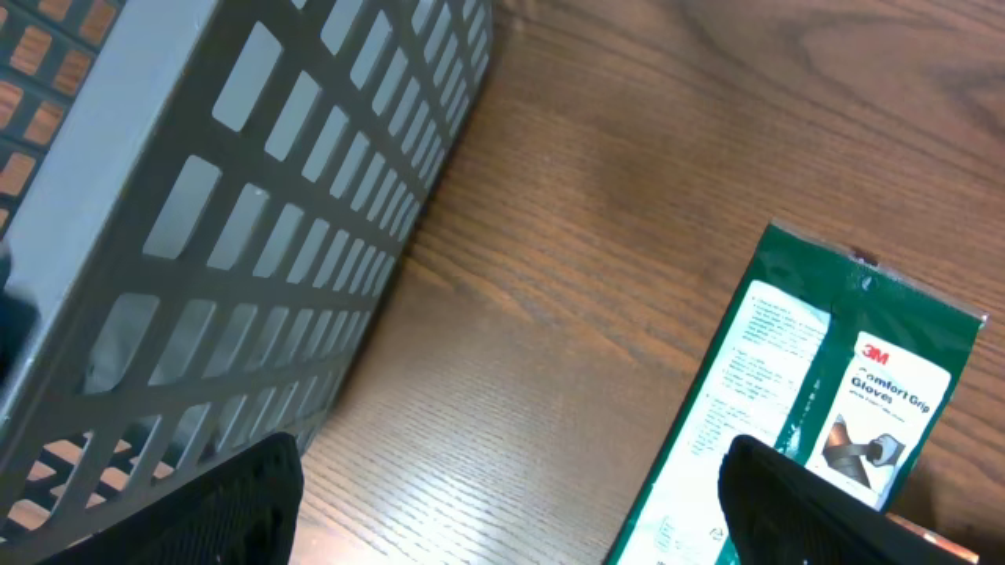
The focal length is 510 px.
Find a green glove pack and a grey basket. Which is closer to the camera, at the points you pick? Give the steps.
Green glove pack: pixel (833, 368), depth ≈ 30.9 cm
Grey basket: pixel (236, 178), depth ≈ 13.3 cm
Comparison: 13.3 < 30.9
Closer to the camera: grey basket
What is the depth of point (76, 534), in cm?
13.3
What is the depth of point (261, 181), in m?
0.144
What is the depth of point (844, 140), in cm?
33.7
